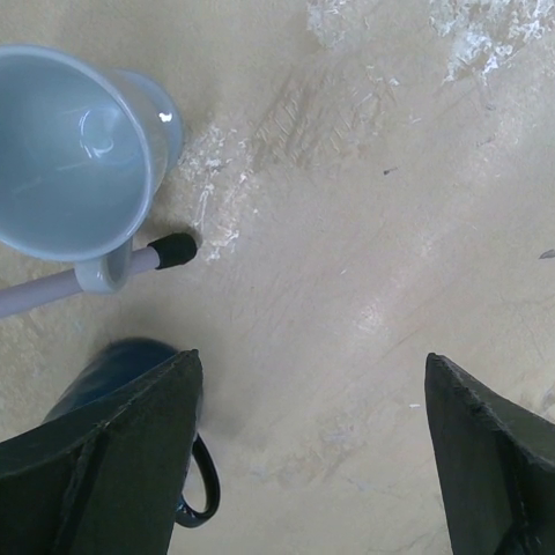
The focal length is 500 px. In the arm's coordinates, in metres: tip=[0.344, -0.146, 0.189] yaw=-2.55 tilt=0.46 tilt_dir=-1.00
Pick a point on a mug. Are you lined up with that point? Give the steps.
Mug: at (57, 130)
Where the gripper would land: (320, 216)
Error right in the picture: about -0.128 m
Error up in the picture: about 0.056 m
Picture right, in the arm's axes = (cos(yaw), sin(yaw)) = (cos(-2.55), sin(-2.55)) = (-0.830, -0.558)
Picture up, in the arm's axes = (-sin(yaw), cos(yaw)) = (0.558, -0.830)
Move = error right * picture right + error up * picture up = -0.128 * (-0.830, -0.558) + 0.056 * (0.558, -0.830) = (0.137, 0.025) m
New position = tip + move = (0.344, -0.146) + (0.137, 0.025) = (0.481, -0.121) m
Distance to move = sqrt(0.137^2 + 0.025^2) = 0.139 m
Lined up (within 0.02 m)? 0.139 >= 0.02, so no
